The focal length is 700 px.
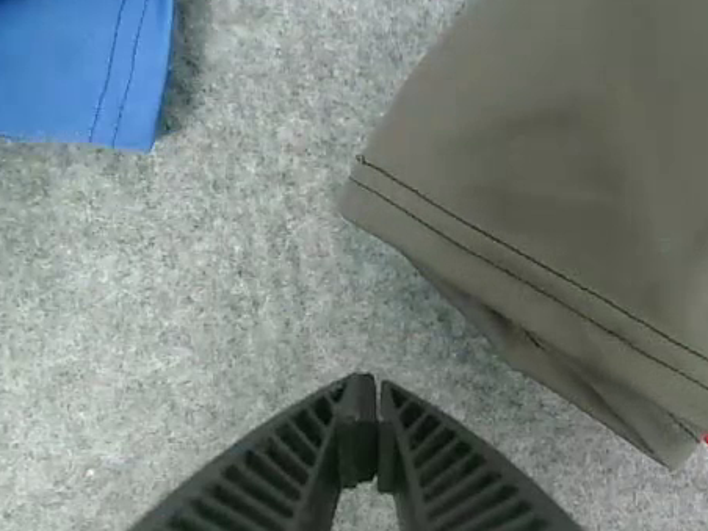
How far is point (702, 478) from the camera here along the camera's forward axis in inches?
10.43

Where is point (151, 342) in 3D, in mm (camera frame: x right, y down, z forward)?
(-72, 27, 260)

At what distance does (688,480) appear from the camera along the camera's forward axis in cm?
26.4

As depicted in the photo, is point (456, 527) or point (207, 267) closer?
point (456, 527)

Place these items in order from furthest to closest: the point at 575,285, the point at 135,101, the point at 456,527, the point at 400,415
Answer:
1. the point at 135,101
2. the point at 575,285
3. the point at 400,415
4. the point at 456,527

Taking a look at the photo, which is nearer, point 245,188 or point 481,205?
point 481,205

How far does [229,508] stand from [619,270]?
5.57 inches

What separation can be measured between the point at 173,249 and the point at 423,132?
0.337 ft

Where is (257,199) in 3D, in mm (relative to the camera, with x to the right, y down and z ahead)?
(-34, -24, 260)

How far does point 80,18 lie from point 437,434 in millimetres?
196

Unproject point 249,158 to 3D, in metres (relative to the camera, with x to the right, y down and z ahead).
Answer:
(-0.037, -0.038, 0.259)

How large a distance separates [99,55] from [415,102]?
10.7 centimetres

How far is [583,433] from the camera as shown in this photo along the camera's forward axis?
26.1 cm

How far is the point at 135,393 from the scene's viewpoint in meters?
0.260

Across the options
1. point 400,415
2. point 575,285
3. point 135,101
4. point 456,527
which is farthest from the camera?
point 135,101

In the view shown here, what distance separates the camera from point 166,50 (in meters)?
0.242

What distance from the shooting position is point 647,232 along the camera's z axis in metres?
0.200

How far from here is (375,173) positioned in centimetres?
22.0

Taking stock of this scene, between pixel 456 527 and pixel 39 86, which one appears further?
pixel 39 86

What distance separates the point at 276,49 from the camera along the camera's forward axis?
257 millimetres

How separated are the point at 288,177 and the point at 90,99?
0.069 m

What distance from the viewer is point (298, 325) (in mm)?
259

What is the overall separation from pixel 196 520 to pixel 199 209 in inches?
7.03
